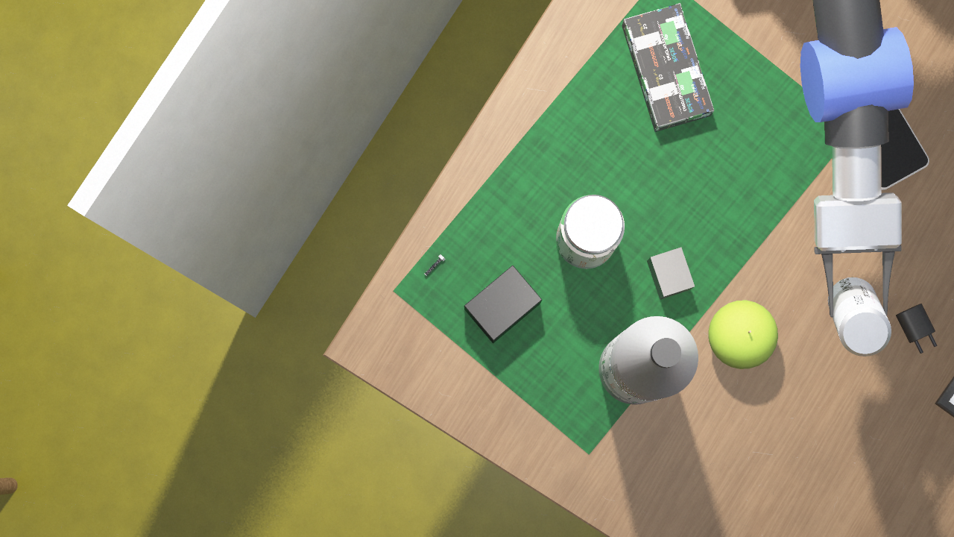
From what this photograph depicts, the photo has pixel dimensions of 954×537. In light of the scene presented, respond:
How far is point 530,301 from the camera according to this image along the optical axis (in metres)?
1.795

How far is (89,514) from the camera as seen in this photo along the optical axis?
260.7cm

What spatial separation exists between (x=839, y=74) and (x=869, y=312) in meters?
0.246

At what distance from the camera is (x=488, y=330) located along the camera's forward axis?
5.876ft

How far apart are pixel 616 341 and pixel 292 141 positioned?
679 mm

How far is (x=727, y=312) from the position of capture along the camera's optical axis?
1.785 metres

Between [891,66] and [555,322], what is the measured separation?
1.755 ft

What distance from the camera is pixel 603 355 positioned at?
70.77 inches

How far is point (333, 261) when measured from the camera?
8.728ft

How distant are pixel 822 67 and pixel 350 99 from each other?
38.59 inches

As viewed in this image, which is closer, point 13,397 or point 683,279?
point 683,279

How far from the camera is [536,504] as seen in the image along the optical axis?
2610 mm

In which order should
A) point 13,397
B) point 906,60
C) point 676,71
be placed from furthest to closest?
point 13,397, point 676,71, point 906,60

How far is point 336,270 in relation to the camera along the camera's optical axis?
8.722 ft

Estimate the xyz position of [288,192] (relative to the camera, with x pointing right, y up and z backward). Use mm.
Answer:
(-289, 117, -2301)

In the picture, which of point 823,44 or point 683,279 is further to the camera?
point 683,279

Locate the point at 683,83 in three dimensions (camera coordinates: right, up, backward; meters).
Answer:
(0.254, 0.228, -1.848)
